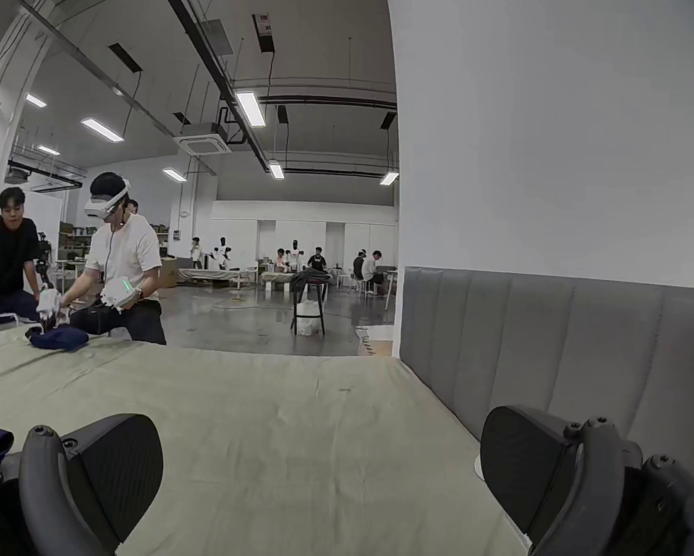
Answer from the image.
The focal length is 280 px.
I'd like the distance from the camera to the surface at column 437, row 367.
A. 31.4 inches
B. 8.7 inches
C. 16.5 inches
A.
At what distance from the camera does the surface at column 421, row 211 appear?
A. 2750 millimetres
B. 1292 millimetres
B.
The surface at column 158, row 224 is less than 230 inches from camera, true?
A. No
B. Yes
A.
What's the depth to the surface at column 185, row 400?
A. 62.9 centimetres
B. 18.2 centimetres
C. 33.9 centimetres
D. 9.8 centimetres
A.
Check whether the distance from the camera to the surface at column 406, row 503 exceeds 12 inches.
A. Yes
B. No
A.
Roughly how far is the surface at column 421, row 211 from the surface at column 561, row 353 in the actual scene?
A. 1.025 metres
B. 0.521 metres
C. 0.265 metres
A.
